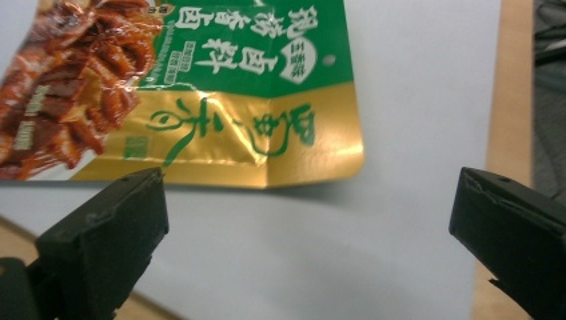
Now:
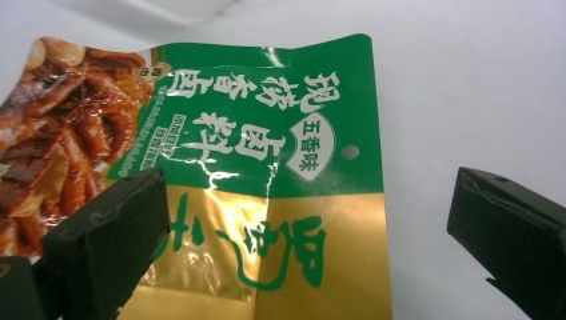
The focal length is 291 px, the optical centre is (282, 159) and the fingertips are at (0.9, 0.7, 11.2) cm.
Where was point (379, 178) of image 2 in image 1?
[350, 74]
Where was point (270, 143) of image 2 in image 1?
[266, 61]
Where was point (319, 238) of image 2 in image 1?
[310, 117]
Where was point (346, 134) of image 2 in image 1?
[324, 49]
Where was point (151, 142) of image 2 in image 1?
[169, 61]
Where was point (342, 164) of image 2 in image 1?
[322, 69]
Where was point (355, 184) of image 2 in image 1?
[333, 80]
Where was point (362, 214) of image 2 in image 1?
[339, 98]
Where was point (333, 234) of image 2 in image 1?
[319, 113]
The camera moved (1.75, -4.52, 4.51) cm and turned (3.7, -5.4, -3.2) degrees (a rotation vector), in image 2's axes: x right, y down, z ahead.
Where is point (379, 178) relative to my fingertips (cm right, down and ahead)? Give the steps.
Same point in image 1: (350, 74)
Lens distortion: small
With the camera's turn undone = (350, 74) rotated by (-3.7, 5.4, 3.2) degrees = (383, 97)
Disparity in y = 97 - 178 = -81 px
Pixels from centre = 97 - 159 = -62 px
Depth = (focal length × move down - pixels from centre × move ahead) / disparity = (291 × (-4.52) - (-62) × 4.51) / (-81) = (-1315.32 - (-279.62)) / (-81) = -1035.7 / (-81) = 12.8 cm
Right of the camera = (x - centre x) × depth / focal length = (379 - 282) × 12.8 / 291 = 4.3 cm
Down from the camera = (y - centre y) × depth / focal length = (178 - 159) × 12.8 / 291 = 0.8 cm
Offset = (right, down, depth) - fingertips = (4.3, 0.8, 12.8) - (0.9, 0.7, 11.2) = (3.4, 0.1, 1.6) cm
Is that point where the fingertips would close? maybe
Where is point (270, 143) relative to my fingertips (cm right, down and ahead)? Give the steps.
Same point in image 1: (266, 61)
Lens distortion: small
With the camera's turn undone = (266, 61) rotated by (-3.7, 5.4, 3.2) degrees = (298, 82)
Disparity in y = 82 - 143 = -61 px
Pixels from centre = 82 - 159 = -77 px
Depth = (focal length × move down - pixels from centre × move ahead) / disparity = (291 × (-4.52) - (-77) × 4.51) / (-61) = (-1315.32 - (-347.27)) / (-61) = -968.05 / (-61) = 15.9 cm
Right of the camera = (x - centre x) × depth / focal length = (270 - 282) × 15.9 / 291 = -0.7 cm
Down from the camera = (y - centre y) × depth / focal length = (143 - 159) × 15.9 / 291 = -0.9 cm
Offset = (right, down, depth) - fingertips = (-0.7, -0.9, 15.9) - (0.9, 0.7, 11.2) = (-1.6, -1.6, 4.7) cm
Is that point where the fingertips would close? no
